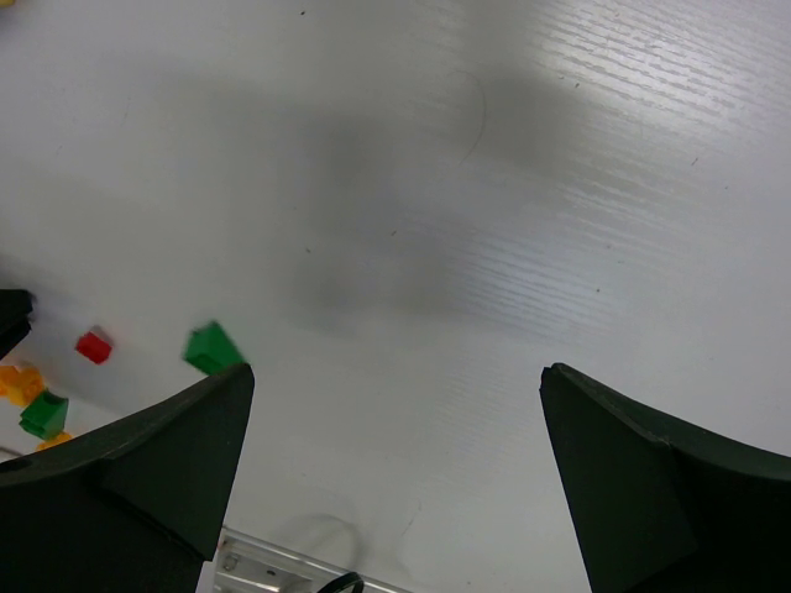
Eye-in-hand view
sensor-to-smaller green lego at pixel <42, 420> distance - 11.6 inches
lateral move to align with the smaller green lego at pixel <42, 420> - left: 8.6 inches
